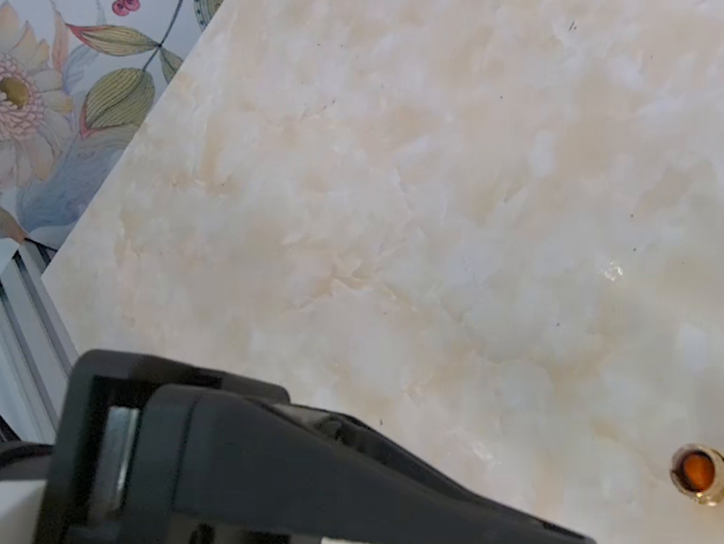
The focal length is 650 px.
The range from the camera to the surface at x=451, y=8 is 16.2 in.
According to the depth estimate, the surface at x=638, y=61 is 12.4 in from the camera.
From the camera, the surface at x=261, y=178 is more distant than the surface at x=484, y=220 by 5.1 in.
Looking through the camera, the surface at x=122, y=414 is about 4.7 in away.
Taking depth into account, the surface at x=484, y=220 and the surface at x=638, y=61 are 4.3 in apart.
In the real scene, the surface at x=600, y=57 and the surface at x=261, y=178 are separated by 9.6 in, point to point.
